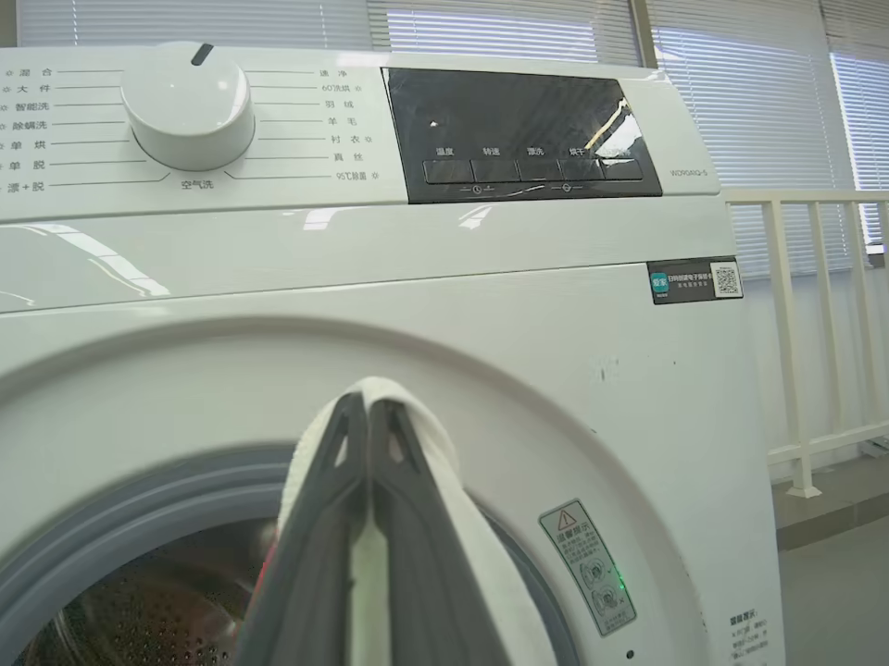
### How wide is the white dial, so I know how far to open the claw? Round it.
approx. 2 inches

